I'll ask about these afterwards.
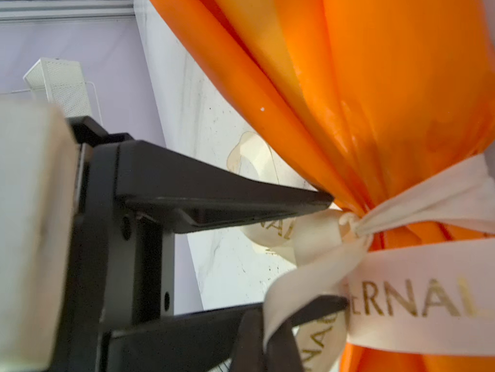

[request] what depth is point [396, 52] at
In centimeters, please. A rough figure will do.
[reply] 9cm
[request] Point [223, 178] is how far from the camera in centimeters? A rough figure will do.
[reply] 12cm
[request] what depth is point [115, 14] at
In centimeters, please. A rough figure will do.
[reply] 73cm
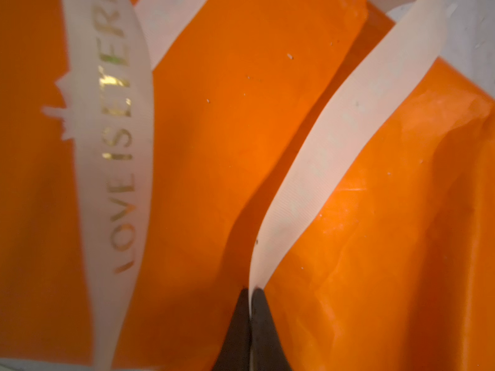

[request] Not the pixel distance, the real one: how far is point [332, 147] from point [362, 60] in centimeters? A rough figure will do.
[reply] 4cm
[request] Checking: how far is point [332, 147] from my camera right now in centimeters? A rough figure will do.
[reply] 9cm
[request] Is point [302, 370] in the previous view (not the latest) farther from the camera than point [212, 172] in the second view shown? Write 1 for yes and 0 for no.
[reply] 0
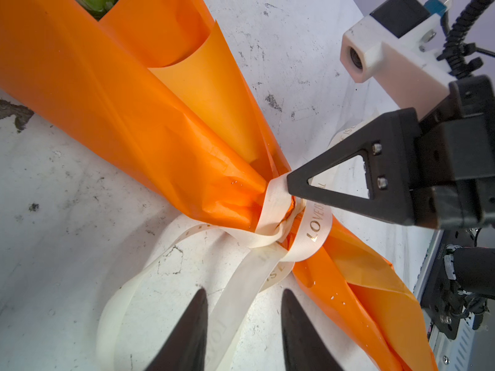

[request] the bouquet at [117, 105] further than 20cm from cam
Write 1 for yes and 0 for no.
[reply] 0
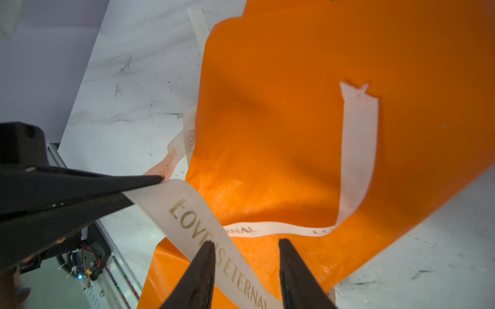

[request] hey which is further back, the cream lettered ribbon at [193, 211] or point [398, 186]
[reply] point [398, 186]
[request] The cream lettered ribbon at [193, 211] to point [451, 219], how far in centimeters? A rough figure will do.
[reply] 21cm
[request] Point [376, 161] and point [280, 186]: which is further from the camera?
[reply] point [280, 186]
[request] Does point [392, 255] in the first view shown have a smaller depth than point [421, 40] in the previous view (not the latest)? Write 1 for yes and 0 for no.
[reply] 1
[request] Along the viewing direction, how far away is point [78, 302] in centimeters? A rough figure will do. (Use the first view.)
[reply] 10cm
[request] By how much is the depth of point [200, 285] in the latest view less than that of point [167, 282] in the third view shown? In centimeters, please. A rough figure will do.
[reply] 11cm
